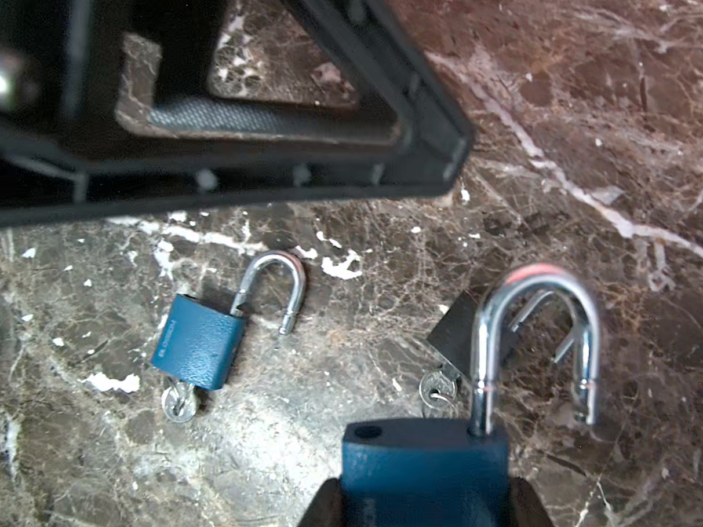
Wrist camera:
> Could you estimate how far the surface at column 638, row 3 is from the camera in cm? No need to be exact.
roughly 17 cm
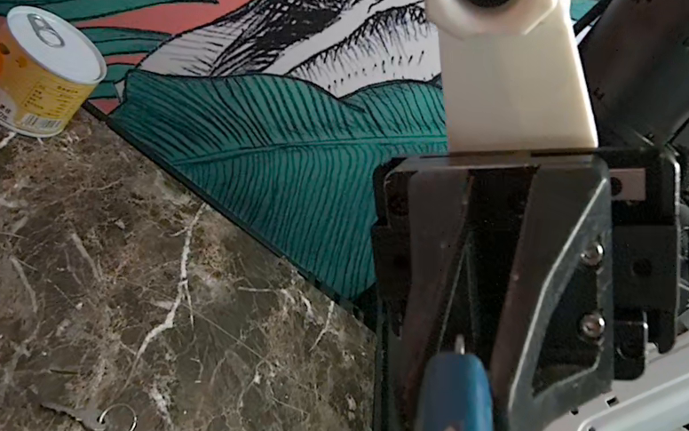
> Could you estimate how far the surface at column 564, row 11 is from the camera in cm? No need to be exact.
roughly 16 cm
